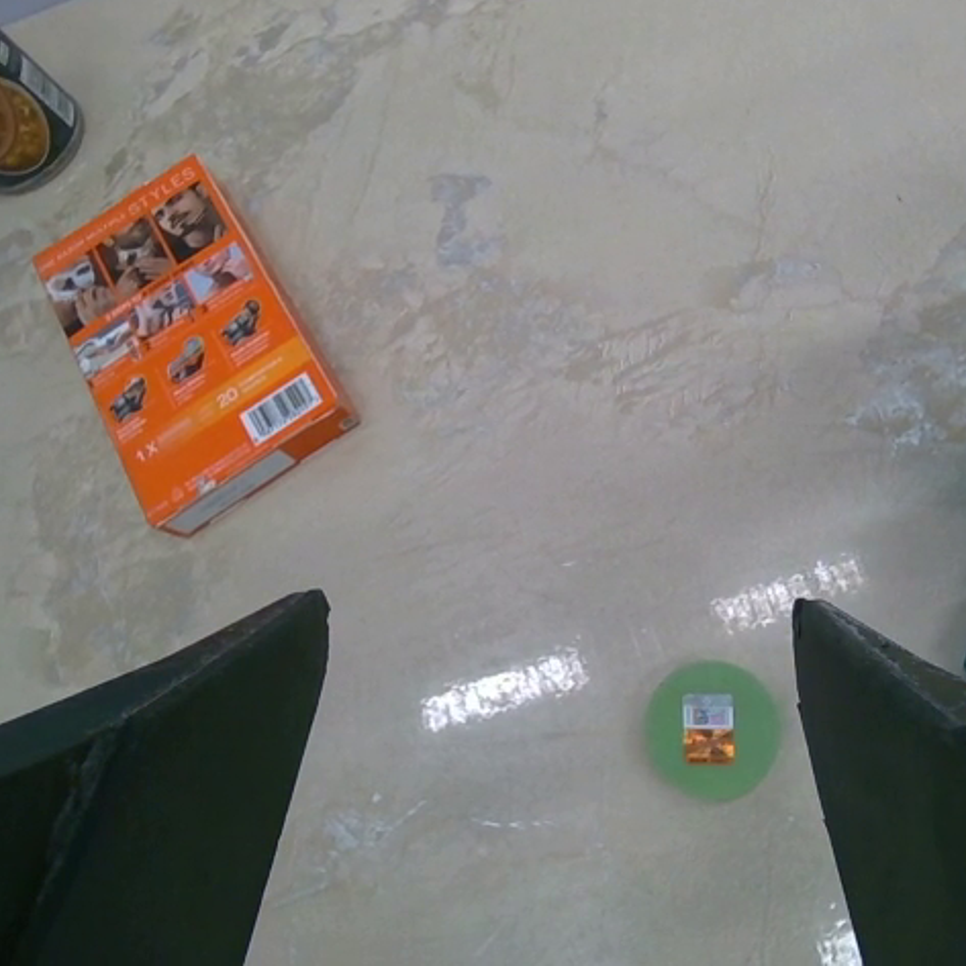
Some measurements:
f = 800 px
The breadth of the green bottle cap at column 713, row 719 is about 2.0 in.
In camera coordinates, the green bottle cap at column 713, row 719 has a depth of 11.4 in.
